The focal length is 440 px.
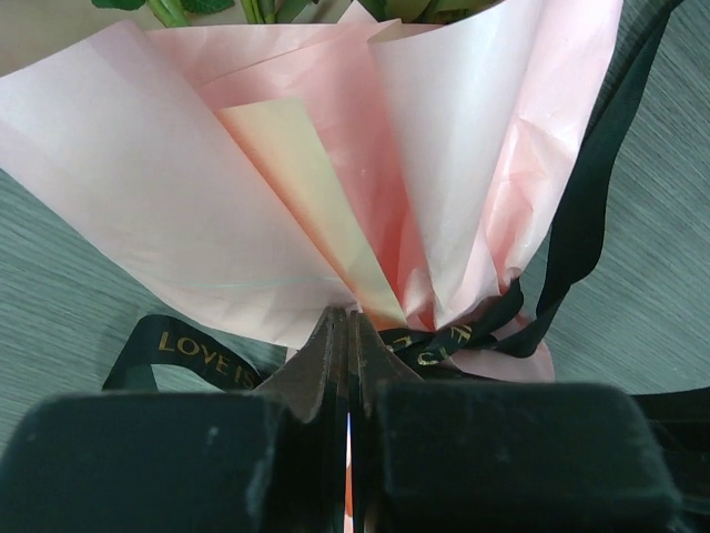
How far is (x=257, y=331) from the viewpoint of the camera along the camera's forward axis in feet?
0.483

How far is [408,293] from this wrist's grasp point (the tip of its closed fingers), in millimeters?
23

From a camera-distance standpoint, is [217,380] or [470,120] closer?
[470,120]

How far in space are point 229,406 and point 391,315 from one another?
0.116m

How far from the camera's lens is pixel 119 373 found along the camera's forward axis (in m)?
0.195

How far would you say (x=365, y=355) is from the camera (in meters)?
0.101

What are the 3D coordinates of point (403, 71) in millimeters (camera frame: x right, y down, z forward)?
(12, -50, 110)

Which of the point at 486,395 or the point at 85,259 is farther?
the point at 85,259

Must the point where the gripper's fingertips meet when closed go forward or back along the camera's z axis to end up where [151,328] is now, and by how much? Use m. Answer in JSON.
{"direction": "forward", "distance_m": 0.047}

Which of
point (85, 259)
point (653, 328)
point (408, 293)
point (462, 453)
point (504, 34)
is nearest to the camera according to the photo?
point (462, 453)

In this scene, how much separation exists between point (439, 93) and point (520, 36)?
1.00 inches

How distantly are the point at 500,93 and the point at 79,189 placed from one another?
11.5 centimetres

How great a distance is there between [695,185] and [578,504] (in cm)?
28.4

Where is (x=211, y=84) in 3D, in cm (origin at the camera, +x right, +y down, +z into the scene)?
(-5.1, -6.5, 15.2)

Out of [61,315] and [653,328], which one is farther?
[653,328]

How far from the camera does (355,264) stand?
0.136 meters

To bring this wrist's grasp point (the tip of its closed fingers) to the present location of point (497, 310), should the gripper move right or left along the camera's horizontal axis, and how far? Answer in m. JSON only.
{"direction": "right", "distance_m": 0.058}

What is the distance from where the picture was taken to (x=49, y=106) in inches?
4.11

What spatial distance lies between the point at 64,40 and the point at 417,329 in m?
0.168

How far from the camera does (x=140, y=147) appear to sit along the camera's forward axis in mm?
112

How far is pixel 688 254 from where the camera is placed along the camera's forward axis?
25.7cm

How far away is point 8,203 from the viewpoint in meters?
0.175

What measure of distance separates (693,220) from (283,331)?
0.249m

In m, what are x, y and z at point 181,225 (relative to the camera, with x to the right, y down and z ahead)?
(-0.049, -0.012, 0.122)

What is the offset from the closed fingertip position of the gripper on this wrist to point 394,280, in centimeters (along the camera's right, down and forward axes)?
(1.6, -1.4, 0.0)

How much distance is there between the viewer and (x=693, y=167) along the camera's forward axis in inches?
9.40

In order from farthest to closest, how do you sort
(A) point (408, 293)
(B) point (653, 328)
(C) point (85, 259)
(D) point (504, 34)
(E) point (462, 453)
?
(B) point (653, 328) > (C) point (85, 259) > (A) point (408, 293) > (D) point (504, 34) > (E) point (462, 453)
